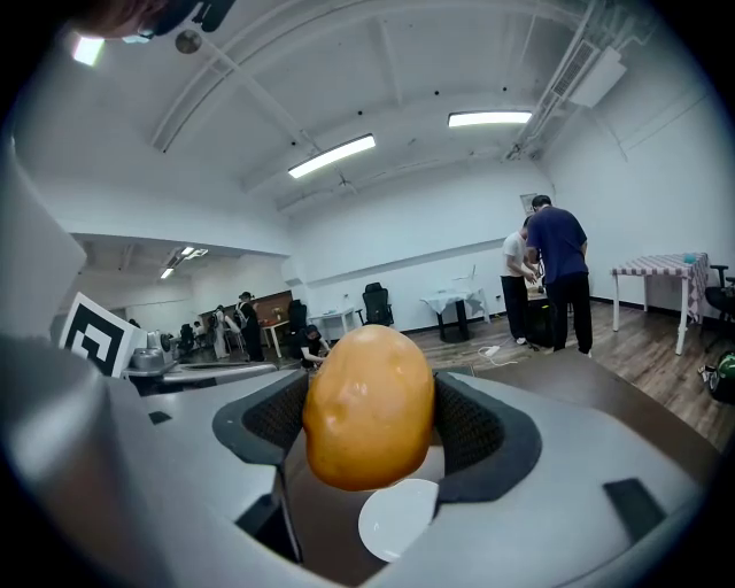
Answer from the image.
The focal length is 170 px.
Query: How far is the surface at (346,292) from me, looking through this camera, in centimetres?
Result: About 394 cm from the camera.
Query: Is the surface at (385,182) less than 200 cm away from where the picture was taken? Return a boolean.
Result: false
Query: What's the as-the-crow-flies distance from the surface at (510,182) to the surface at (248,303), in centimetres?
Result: About 627 cm apart.
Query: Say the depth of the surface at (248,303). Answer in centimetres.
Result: 349 cm from the camera.
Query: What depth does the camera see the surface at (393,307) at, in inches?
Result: It's 144 in away.
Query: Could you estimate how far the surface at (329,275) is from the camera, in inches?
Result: It's 156 in away.
